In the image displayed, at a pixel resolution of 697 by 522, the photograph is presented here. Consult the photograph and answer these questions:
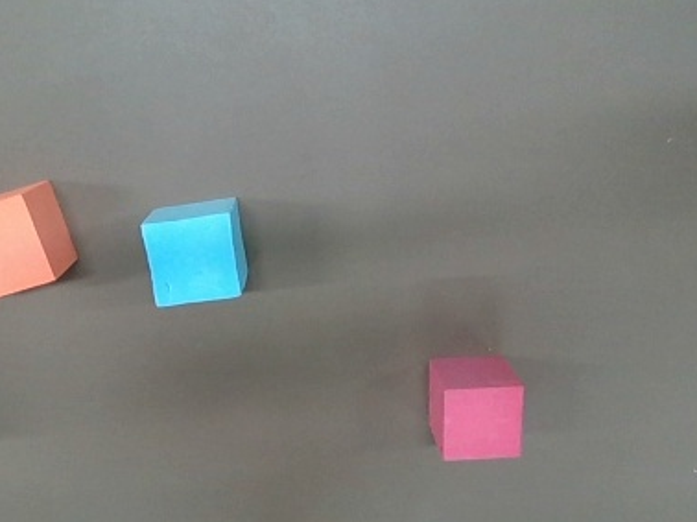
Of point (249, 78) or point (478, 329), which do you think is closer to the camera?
point (249, 78)

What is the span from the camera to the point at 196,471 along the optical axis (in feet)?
1.920

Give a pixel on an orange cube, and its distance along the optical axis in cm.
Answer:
[10, 242], 46.1 cm

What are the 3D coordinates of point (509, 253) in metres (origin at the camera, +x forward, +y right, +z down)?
(0.559, 0.123, -0.005)

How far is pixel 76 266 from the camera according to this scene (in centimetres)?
53.1

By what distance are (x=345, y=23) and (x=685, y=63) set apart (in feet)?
0.802

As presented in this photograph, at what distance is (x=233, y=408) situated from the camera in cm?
57.3

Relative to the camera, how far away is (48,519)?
1.921 ft

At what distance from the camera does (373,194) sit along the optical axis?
53.7 cm

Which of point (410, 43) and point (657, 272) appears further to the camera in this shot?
point (657, 272)

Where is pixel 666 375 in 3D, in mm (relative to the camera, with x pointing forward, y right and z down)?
(599, 259, 94)

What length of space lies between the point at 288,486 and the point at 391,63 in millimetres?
349

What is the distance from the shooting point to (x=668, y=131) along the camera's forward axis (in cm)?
54.5

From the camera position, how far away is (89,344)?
0.548 metres

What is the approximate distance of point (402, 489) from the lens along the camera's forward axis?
60.6cm

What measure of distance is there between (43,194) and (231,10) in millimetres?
184

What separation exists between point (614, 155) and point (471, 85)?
0.398 feet

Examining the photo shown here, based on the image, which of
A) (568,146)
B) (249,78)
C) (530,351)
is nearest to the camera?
(249,78)
